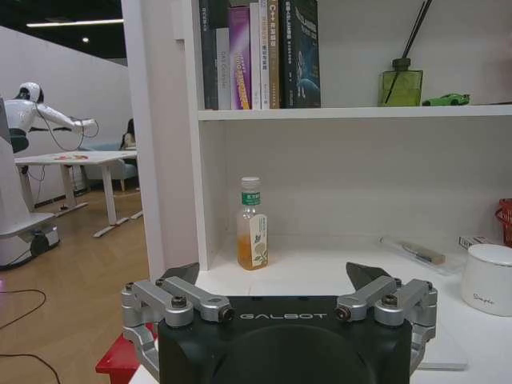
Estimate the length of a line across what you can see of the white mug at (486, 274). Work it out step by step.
Real size ≈ 11.6 cm
Edge pixels: (486, 244), (486, 311)
Apparent size = 311 - 244 = 67 px
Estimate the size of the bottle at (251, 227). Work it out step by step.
Real size ≈ 20.5 cm
Edge pixels: (250, 177), (253, 269)
Apparent size = √((253 - 250)² + (269 - 177)²) = 92 px
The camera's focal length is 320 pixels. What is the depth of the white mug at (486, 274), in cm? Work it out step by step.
Depth = focal length × real size / apparent size = 320 × 11.6 / 67 = 55.4 cm
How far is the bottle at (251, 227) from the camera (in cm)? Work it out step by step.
Depth = focal length × real size / apparent size = 320 × 20.5 / 92 = 71.3 cm
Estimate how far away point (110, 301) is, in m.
1.970
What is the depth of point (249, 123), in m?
0.845
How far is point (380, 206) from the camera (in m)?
0.866
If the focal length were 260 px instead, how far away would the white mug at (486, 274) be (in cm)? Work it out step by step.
Depth = focal length × real size / apparent size = 260 × 11.6 / 67 = 45.0 cm
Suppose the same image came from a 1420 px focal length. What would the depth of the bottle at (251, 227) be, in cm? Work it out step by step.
Depth = focal length × real size / apparent size = 1420 × 20.5 / 92 = 316.4 cm
